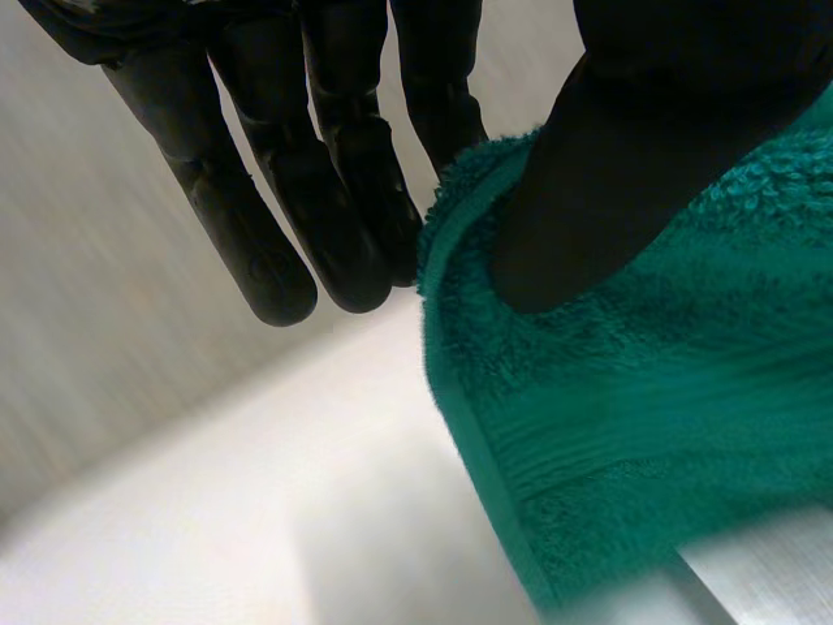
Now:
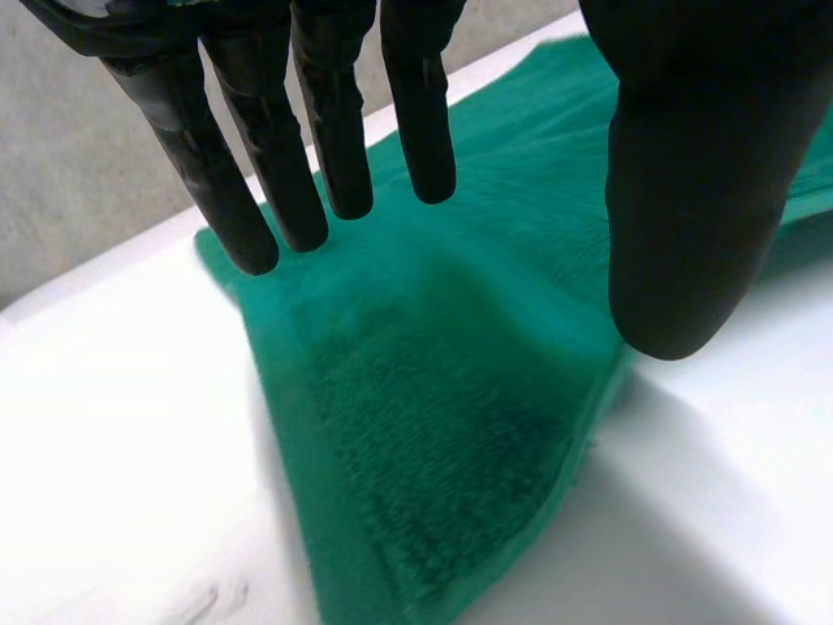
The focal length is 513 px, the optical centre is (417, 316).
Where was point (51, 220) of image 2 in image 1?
[57, 432]
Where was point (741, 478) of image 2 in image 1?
out of view
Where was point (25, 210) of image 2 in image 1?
[31, 424]
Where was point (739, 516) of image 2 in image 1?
out of view
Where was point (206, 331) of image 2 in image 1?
out of view
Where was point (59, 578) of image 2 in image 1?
out of view
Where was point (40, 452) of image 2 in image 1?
out of view
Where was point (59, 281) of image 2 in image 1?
[59, 500]
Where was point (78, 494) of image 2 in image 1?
out of view
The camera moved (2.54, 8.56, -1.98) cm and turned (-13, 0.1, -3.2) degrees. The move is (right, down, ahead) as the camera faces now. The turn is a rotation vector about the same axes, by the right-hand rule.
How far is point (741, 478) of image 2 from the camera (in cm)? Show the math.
In image 1: out of view, so can't triangulate
Depth ≈ 10.6 cm
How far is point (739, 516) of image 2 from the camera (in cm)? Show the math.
In image 1: out of view, so can't triangulate
Depth ≈ 10.0 cm
